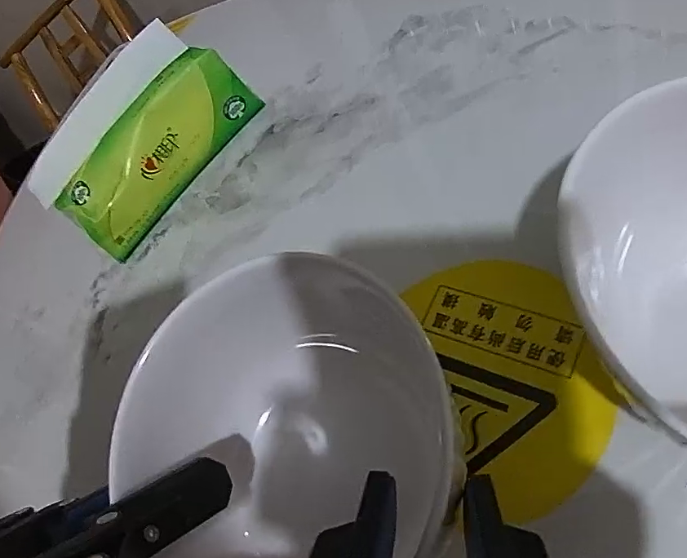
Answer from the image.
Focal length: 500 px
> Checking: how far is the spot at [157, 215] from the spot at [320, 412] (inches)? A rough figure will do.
~8in
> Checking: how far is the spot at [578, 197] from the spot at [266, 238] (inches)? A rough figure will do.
~7in
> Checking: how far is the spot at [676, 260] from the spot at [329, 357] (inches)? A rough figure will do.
~5in
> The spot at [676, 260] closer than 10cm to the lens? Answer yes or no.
no
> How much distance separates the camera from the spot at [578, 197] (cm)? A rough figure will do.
~11cm
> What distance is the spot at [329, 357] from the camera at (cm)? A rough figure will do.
~17cm
